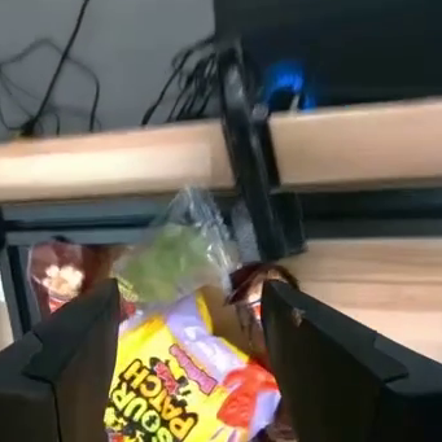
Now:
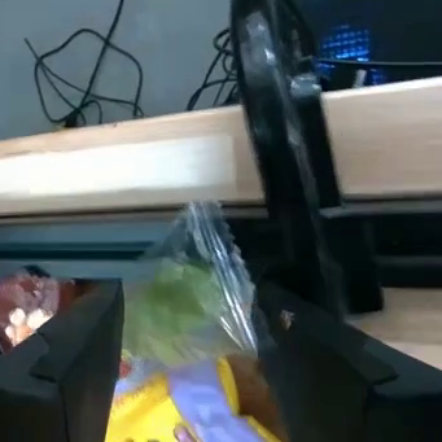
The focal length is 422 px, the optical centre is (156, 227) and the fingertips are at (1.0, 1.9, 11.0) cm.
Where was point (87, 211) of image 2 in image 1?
[97, 195]
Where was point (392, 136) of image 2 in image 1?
[313, 147]
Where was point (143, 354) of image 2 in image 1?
[146, 296]
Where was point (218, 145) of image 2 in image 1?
[199, 150]
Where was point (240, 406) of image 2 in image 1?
[213, 328]
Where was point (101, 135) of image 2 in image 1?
[106, 141]
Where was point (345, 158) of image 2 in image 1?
[284, 160]
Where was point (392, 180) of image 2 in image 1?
[314, 173]
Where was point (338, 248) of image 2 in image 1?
[280, 213]
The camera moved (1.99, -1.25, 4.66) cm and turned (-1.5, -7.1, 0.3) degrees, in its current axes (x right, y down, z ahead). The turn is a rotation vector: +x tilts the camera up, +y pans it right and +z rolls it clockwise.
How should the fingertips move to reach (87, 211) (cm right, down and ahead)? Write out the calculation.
Same point in image 1: (97, 195)
Lens distortion: small
With the camera's turn undone = (97, 195) rotated by (1.5, 7.1, -0.3) degrees = (149, 184)
Shift in x = 149 - 87 = 62 px
Pixels from centre = 149 - 156 = -7 px
Depth = (focal length * move right - pixels from centre * move ahead) / shift = (422 * 1.99 - (-7) * 4.66) / 62 = (839.78 - (-32.62)) / 62 = 872.4 / 62 = 14.1 cm
Right of the camera = (x - centre x) * depth / focal length = (87 - 156) * 14.1 / 422 = -2.3 cm
Down from the camera = (y - centre y) * depth / focal length = (211 - 227) * 14.1 / 422 = -0.5 cm
Offset = (right, down, depth) - fingertips = (-2.3, -0.5, 14.1) - (1.0, 1.9, 11.0) = (-3.3, -2.4, 3.1) cm
Between the fingers? no
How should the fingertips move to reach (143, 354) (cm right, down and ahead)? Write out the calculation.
Same point in image 1: (146, 296)
Lens distortion: small
With the camera's turn undone = (146, 296) rotated by (1.5, 7.1, -0.3) degrees = (199, 285)
Shift in y = 285 - 354 = -69 px
Pixels from centre = 285 - 227 = 58 px
Depth = (focal length * move down - pixels from centre * move ahead) / shift = (422 * (-1.25) - 58 * 4.66) / (-69) = (-527.5 - 270.28) / (-69) = -797.78 / (-69) = 11.6 cm
Right of the camera = (x - centre x) * depth / focal length = (143 - 156) * 11.6 / 422 = -0.4 cm
Down from the camera = (y - centre y) * depth / focal length = (354 - 227) * 11.6 / 422 = 3.5 cm
Offset = (right, down, depth) - fingertips = (-0.4, 3.5, 11.6) - (1.0, 1.9, 11.0) = (-1.4, 1.6, 0.6) cm
Between the fingers? maybe
